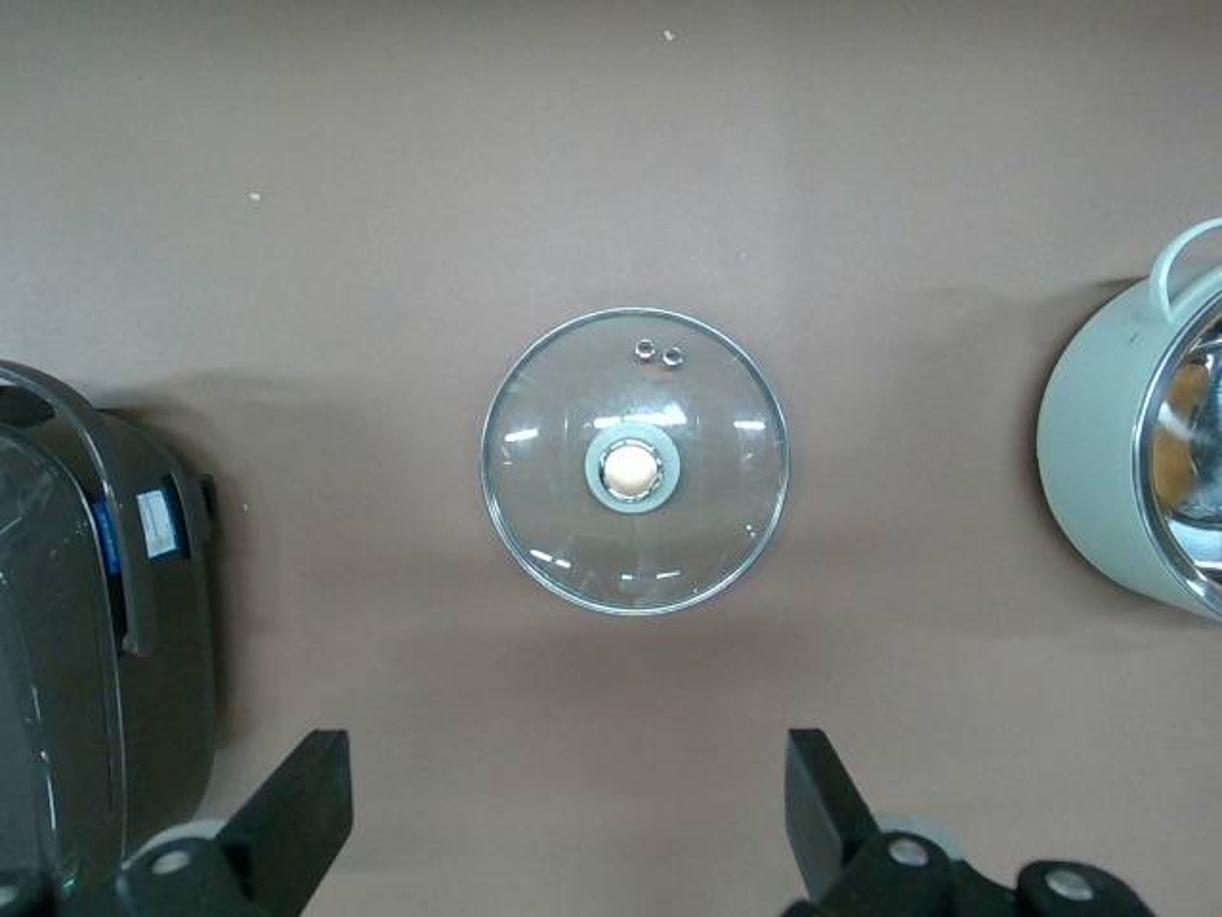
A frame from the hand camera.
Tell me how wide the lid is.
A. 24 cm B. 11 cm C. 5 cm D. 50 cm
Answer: A
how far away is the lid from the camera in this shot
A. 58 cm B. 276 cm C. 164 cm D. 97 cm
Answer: A
